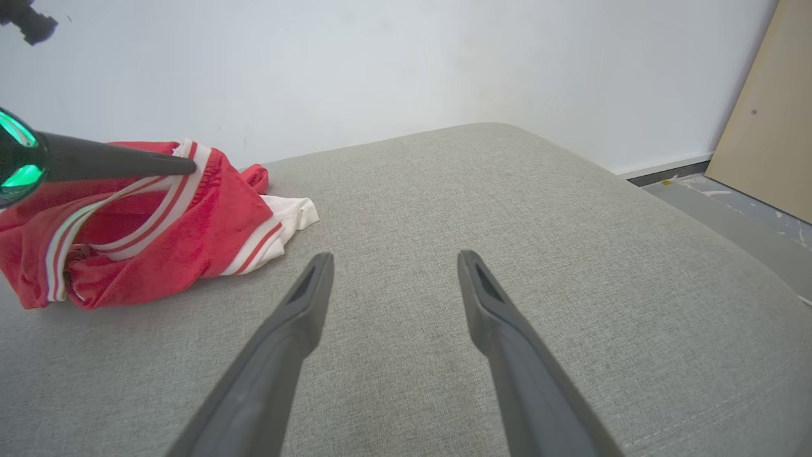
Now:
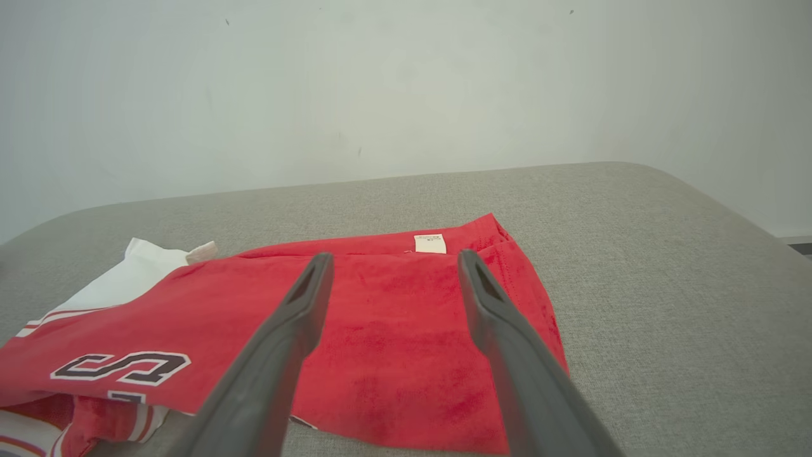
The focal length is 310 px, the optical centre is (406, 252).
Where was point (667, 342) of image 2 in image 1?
[489, 245]
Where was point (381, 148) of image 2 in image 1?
[264, 132]
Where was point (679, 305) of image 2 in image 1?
[502, 218]
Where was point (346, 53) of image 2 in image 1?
[206, 37]
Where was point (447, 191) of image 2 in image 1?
[324, 161]
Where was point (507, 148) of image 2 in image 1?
[387, 121]
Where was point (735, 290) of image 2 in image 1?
[545, 201]
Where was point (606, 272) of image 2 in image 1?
[450, 204]
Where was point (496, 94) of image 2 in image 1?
[366, 70]
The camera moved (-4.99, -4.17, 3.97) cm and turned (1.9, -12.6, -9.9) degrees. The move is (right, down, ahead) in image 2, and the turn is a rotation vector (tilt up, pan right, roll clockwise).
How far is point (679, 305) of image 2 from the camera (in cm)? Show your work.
Same point in image 1: (502, 218)
Lens distortion: too large to triangulate
Estimated depth ≈ 22.8 cm
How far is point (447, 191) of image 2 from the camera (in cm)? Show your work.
Same point in image 1: (324, 161)
Lens distortion: small
With the camera's turn undone = (324, 161) rotated by (-1.9, 12.6, 9.9) degrees = (409, 168)
Parallax in x = 409 − 447 = -38 px
Pixels from centre = 409 − 406 = 3 px
Depth = (focal length × move right − pixels from centre × move ahead) ÷ parallax = (310 × (-4.99) − 3 × 3.97) ÷ (-38) = (-1546.9 − 11.91) ÷ (-38) = -1558.81 ÷ (-38) = 41.0 cm
